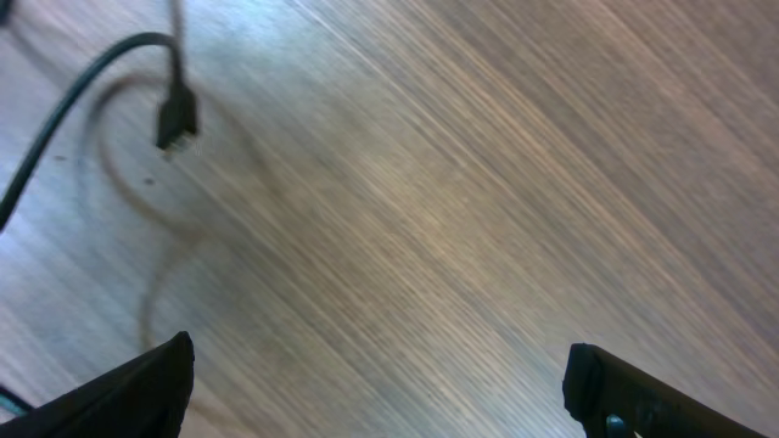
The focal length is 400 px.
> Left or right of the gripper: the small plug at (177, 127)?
Left.
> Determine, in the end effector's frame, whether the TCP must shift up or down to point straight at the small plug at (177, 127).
Up.
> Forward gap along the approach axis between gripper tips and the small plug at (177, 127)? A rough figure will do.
Approx. 0.14 metres.
